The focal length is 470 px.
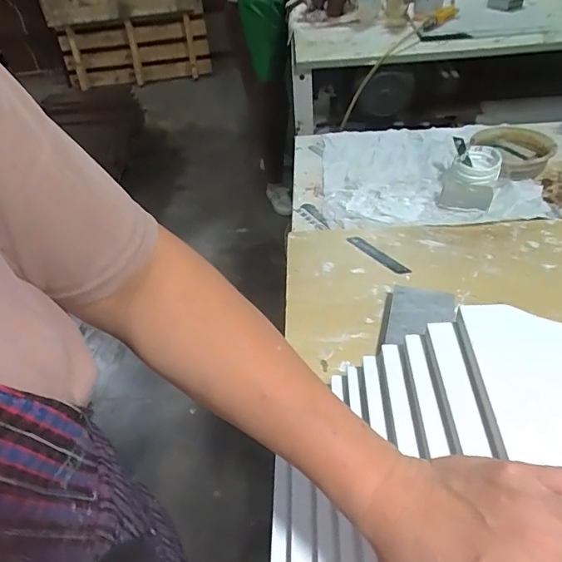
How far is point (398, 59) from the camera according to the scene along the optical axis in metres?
1.09

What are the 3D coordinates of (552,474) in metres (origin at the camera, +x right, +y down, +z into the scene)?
(0.141, 0.100, 0.244)

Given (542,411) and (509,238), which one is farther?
(509,238)

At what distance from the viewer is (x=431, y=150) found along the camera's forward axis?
2.777 ft

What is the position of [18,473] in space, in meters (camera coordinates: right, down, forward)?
(-0.111, 0.082, 0.200)

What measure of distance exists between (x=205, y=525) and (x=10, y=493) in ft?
3.92

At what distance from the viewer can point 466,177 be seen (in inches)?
26.95

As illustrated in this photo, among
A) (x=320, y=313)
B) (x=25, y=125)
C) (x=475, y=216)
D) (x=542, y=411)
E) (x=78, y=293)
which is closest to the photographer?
(x=25, y=125)

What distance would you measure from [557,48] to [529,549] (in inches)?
48.64

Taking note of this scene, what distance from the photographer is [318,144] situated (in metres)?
0.87

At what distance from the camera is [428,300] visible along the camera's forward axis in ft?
1.76

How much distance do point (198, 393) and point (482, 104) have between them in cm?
151.7

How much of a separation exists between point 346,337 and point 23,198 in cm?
37.8

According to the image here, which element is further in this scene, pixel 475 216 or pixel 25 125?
pixel 475 216

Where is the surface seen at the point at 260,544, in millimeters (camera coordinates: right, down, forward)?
(-52, 668, 1195)

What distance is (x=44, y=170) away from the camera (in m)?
0.24

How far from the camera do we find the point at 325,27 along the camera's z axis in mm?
1304

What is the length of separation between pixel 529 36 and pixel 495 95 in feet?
1.33

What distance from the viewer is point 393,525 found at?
0.801 ft

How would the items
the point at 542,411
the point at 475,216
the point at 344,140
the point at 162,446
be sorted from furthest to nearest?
the point at 162,446 → the point at 344,140 → the point at 475,216 → the point at 542,411

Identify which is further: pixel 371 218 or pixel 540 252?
pixel 371 218

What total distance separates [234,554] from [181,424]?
447 mm

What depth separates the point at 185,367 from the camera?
0.30 metres
